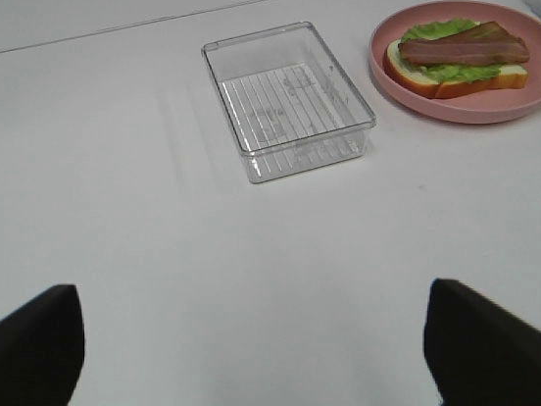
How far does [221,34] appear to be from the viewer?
0.645 meters

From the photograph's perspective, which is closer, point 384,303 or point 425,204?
point 384,303

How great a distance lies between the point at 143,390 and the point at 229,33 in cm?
46.8

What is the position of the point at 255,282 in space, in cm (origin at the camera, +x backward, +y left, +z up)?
(-40.5, 1.3, -6.7)

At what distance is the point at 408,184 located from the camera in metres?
0.467

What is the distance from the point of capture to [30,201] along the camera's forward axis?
0.471 meters

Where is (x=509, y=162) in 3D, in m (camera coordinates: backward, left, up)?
(-0.480, -0.231, 0.040)

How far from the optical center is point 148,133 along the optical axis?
0.527 meters

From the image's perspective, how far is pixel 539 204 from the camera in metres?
0.446

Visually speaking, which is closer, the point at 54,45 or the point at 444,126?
the point at 444,126

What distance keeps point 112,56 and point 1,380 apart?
60.7 centimetres

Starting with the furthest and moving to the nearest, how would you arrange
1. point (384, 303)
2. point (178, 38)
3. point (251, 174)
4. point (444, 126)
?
point (178, 38) > point (444, 126) > point (251, 174) > point (384, 303)

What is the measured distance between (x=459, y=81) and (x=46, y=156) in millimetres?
447

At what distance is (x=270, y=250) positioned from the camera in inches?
16.72

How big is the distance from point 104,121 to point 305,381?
36.2cm

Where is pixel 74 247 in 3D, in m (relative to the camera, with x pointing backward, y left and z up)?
(-0.434, 0.177, -0.040)

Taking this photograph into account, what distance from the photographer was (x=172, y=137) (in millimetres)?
521

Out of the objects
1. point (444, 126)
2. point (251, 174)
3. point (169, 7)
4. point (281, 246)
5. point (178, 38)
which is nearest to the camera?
point (281, 246)

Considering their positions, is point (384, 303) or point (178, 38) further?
point (178, 38)

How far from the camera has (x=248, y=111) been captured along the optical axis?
1.786 feet

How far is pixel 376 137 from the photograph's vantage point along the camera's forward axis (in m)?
0.509

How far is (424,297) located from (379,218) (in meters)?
0.083

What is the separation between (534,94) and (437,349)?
502mm
